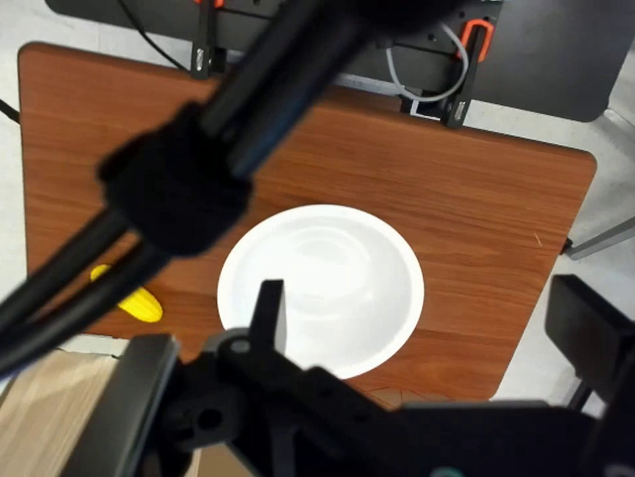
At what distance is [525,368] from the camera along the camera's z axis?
1604 millimetres

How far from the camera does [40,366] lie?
1.886ft

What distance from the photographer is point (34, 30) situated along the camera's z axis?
43.72 inches

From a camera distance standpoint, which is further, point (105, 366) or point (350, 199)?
point (105, 366)

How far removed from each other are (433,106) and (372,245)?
6.30 inches

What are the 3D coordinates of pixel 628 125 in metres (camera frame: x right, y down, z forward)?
(0.758, -0.276, 1.158)

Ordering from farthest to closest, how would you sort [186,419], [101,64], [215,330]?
1. [215,330]
2. [101,64]
3. [186,419]

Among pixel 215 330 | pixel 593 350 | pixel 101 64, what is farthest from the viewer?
pixel 215 330

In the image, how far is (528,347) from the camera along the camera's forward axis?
1567 millimetres

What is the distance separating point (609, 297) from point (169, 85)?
1.523m

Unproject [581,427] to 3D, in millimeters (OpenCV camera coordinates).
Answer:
(49, 35, 89)

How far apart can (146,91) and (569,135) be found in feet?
3.826

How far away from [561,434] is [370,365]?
1.517ft

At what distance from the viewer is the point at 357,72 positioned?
0.504 metres

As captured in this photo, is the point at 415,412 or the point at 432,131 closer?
the point at 415,412

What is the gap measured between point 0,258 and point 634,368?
155.6cm

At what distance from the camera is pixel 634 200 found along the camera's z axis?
1.355m

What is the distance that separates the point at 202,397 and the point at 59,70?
1.480 feet

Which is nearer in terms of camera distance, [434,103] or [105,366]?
[434,103]

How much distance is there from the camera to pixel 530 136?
1.263 m

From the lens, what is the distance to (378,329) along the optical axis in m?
0.538

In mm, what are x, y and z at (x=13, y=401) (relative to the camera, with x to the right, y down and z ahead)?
(-327, 176, 536)

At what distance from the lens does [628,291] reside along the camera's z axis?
149.7cm
